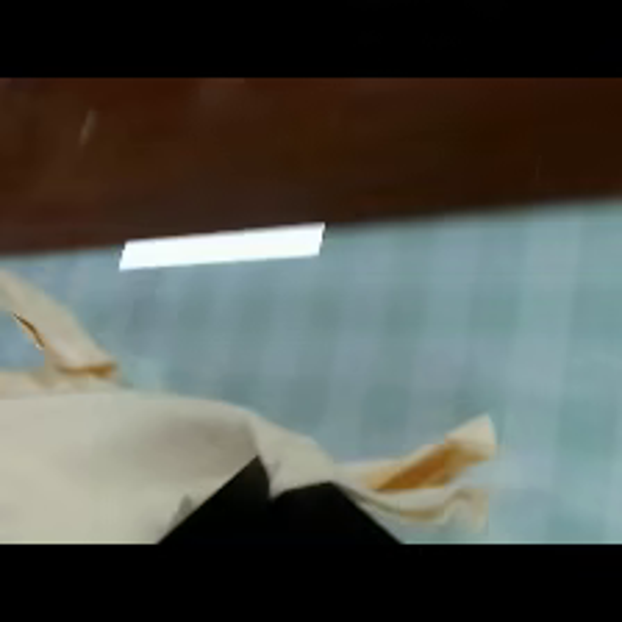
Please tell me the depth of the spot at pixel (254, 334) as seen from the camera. 25.2 inches
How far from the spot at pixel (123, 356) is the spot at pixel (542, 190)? 18.0 inches
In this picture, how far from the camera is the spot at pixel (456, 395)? 20.6 inches
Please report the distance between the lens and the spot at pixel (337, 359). 23.1 inches
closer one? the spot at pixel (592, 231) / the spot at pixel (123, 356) the spot at pixel (592, 231)
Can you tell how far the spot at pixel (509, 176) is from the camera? 22.7 inches
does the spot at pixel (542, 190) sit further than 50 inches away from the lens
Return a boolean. false
